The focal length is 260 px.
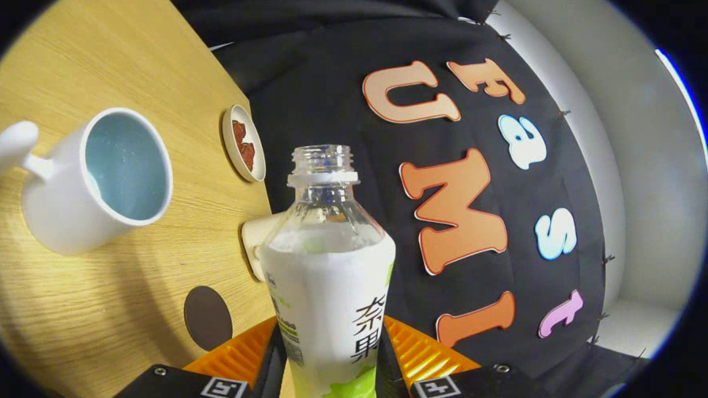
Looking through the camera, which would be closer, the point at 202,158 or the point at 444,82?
the point at 202,158

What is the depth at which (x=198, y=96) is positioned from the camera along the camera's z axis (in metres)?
0.389

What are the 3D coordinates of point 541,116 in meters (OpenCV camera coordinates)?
(0.776, -0.396, 0.805)

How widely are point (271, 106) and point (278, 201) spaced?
354 millimetres

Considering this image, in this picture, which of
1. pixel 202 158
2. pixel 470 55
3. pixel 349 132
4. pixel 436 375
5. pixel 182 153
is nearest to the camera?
pixel 436 375

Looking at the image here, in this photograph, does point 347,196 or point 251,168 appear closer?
point 347,196

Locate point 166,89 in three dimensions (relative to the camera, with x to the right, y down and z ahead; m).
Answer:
(-0.272, -0.193, 0.278)

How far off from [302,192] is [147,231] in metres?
0.186

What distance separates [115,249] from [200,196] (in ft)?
0.605

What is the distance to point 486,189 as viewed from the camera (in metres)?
0.703

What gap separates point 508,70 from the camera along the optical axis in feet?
2.778

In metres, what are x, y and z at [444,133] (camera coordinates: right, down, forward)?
(0.273, -0.227, 0.731)

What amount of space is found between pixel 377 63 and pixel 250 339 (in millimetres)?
940

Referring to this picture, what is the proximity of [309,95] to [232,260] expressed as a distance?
63.9cm

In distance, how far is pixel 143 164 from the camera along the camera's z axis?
0.120 metres

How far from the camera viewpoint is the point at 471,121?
0.752 m

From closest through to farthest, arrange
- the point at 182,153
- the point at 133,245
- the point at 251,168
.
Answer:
the point at 133,245 → the point at 182,153 → the point at 251,168

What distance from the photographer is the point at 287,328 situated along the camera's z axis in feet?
0.326

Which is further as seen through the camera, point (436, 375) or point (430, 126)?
point (430, 126)

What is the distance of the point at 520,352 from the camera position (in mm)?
614

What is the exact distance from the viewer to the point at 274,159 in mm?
706

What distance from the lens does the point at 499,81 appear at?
819mm

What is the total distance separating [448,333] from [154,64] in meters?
0.961
